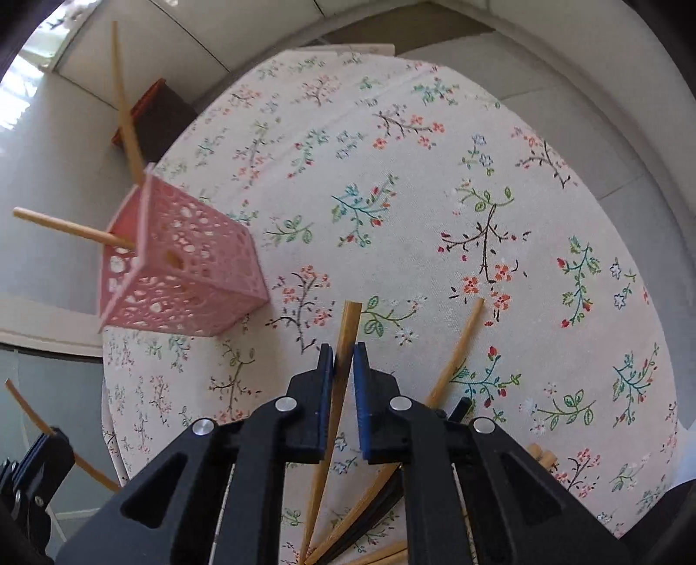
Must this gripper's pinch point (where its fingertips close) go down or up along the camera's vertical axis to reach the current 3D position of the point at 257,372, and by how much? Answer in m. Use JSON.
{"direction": "down", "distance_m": 0.024}

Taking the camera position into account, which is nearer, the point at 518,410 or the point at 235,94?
the point at 518,410

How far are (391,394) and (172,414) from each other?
24.1 cm

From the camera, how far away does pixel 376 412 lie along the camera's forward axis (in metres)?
0.077

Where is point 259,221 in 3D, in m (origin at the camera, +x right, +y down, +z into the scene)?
(-0.067, -0.053, 0.205)

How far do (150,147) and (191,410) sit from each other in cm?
83.1

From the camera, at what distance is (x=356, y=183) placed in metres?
0.177

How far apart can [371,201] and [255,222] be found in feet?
0.321

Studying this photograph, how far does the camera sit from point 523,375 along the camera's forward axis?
11.5 centimetres

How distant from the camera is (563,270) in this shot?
0.115 meters

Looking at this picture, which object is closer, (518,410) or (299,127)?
(518,410)

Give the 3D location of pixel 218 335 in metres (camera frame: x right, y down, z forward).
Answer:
(-0.101, 0.039, 0.199)

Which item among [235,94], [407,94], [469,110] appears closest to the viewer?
[469,110]

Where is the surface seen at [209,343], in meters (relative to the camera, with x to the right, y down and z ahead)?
(-0.112, 0.047, 0.201)

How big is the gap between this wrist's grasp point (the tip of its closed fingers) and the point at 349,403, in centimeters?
3.8

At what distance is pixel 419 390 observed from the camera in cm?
13.6

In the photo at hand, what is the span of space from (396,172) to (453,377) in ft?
0.438

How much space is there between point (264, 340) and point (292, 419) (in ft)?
0.373

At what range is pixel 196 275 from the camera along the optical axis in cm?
12.6

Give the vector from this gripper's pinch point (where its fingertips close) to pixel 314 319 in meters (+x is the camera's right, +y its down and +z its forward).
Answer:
(-0.019, -0.016, 0.039)

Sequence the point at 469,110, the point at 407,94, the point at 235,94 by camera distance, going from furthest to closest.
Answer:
1. the point at 235,94
2. the point at 407,94
3. the point at 469,110

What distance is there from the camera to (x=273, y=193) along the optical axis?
0.205 m

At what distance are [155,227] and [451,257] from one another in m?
0.159

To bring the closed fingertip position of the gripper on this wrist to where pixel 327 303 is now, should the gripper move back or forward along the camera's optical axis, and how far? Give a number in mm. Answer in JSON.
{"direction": "forward", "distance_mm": 38}

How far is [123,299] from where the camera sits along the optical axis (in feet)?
0.330

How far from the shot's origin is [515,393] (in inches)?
4.52
